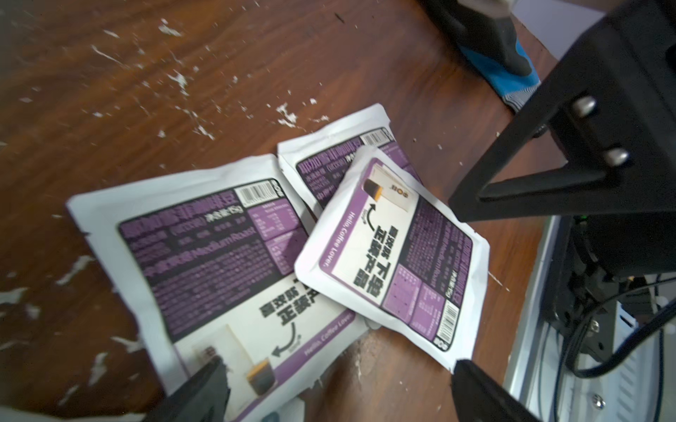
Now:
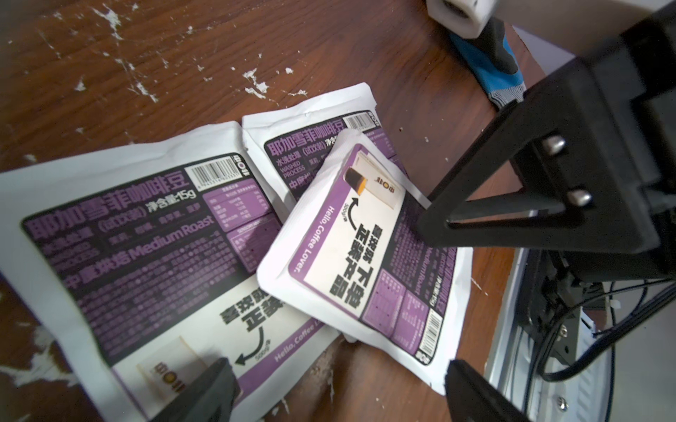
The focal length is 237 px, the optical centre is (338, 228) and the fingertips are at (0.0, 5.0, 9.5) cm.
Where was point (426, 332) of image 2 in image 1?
[443, 320]
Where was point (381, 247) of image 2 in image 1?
[398, 245]
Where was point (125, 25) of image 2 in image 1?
[189, 84]
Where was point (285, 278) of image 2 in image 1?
[317, 271]
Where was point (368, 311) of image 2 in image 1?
[388, 300]
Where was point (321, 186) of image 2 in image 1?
[343, 195]
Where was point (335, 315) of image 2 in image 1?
[359, 303]
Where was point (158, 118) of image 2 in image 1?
[214, 151]
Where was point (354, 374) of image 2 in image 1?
[379, 358]
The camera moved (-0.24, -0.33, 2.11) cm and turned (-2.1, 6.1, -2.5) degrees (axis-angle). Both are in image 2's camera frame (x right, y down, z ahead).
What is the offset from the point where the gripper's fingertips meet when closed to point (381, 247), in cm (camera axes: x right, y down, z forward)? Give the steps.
Same point in image 1: (398, 245)
Lens distortion: small
With the camera's turn undone = (398, 245) rotated by (2.1, -6.1, 2.5) degrees = (371, 238)
Parallax in x = 371 - 381 = -10 px
Pixels from centre = 371 - 338 = 33 px
Depth = (focal length · move right - pixels from centre · move ahead) / parallax = (237 · (-0.24) - 33 · 2.11) / (-10) = (-56.88 - 69.63) / (-10) = -126.51 / (-10) = 12.7 cm
Right of the camera = (x - centre x) · depth / focal length = (381 - 338) · 12.7 / 237 = 2.3 cm
Down from the camera = (y - centre y) · depth / focal length = (247 - 228) · 12.7 / 237 = 1.0 cm
Offset = (right, down, depth) - fingertips = (2.3, 1.0, 12.7) - (0.0, 5.0, 9.5) = (2.3, -4.0, 3.2) cm
Between the fingers? no
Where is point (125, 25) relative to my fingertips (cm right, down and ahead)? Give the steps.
Same point in image 1: (189, 84)
Lens distortion: small
With the camera's turn undone = (189, 84) rotated by (2.1, -6.1, 2.5) degrees = (154, 52)
Parallax in x = 154 - 125 = 29 px
Pixels from centre = 154 - 338 = -184 px
Depth = (focal length · move right - pixels from centre · move ahead) / parallax = (237 · (-0.24) - (-184) · 2.11) / 29 = (-56.88 - (-388.24)) / 29 = 331.36 / 29 = 11.4 cm
Right of the camera ≈ -10.2 cm
Down from the camera ≈ -9.2 cm
Offset = (right, down, depth) - fingertips = (-10.2, -9.2, 11.4) - (0.0, 5.0, 9.5) = (-10.2, -14.2, 1.9) cm
Between the fingers? no
